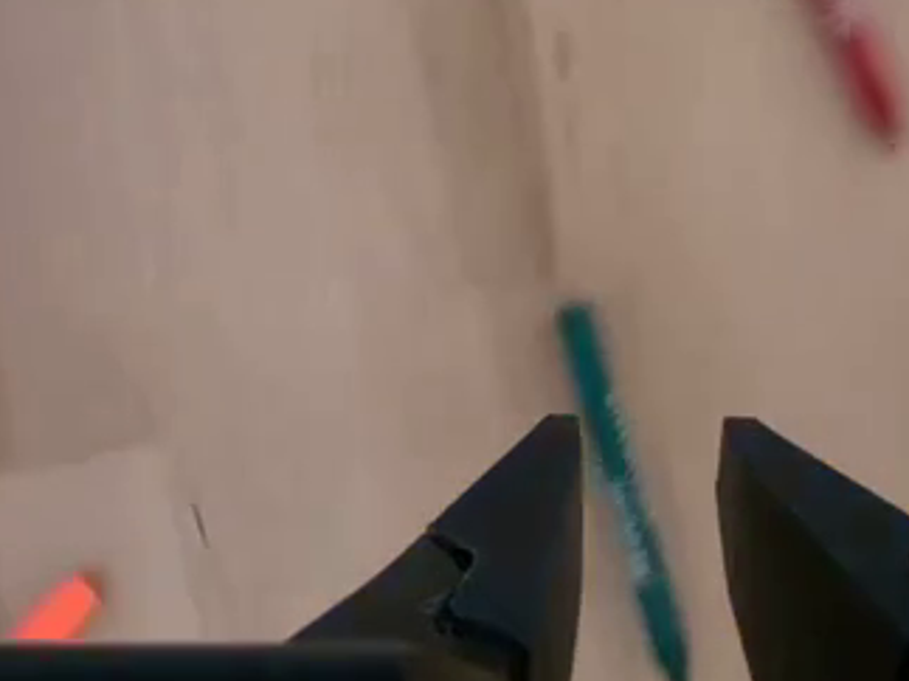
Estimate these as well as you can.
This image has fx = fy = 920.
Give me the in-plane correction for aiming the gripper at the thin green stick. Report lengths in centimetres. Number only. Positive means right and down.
(-0.2, 5.1)

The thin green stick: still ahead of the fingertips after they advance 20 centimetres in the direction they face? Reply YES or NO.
NO

